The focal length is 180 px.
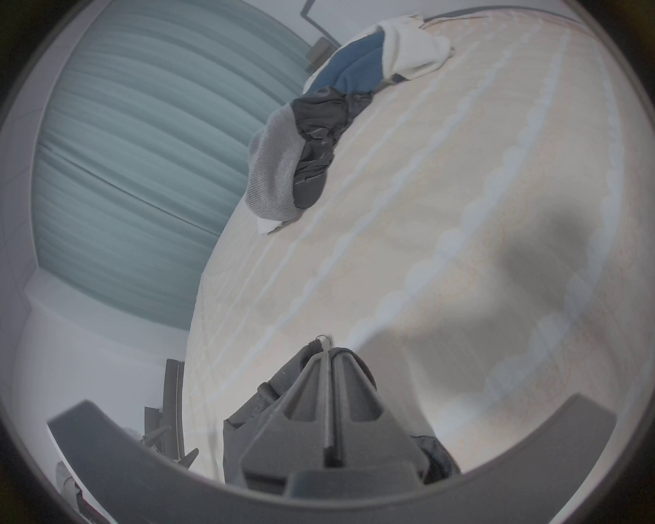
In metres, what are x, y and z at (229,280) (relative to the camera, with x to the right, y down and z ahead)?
(-0.273, 0.052, 0.457)

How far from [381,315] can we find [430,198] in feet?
0.310

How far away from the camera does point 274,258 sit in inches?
11.07

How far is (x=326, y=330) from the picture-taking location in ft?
0.488

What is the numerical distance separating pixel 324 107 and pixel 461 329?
360mm

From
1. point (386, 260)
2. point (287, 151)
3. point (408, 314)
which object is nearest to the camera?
point (408, 314)

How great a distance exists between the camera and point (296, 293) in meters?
0.199

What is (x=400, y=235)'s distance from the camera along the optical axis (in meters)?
0.129

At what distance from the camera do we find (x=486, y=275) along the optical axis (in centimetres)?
7.7

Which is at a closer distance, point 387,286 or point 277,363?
point 387,286

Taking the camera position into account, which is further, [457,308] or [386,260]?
[386,260]

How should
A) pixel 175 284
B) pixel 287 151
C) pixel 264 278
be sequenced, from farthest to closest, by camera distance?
1. pixel 175 284
2. pixel 264 278
3. pixel 287 151

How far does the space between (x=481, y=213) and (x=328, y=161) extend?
0.238m

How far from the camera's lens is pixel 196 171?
107.5 centimetres

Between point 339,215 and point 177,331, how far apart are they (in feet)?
9.300

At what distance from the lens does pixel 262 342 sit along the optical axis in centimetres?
21.6

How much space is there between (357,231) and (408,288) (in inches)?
2.98

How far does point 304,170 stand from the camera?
0.245 metres

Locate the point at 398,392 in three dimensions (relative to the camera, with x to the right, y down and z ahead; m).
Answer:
(0.043, 0.079, 0.088)

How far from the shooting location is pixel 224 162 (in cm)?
112.4

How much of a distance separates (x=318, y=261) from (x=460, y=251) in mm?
136

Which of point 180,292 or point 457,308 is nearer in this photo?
point 457,308

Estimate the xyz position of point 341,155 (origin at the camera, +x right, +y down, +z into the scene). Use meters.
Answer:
(0.023, -0.168, 0.251)
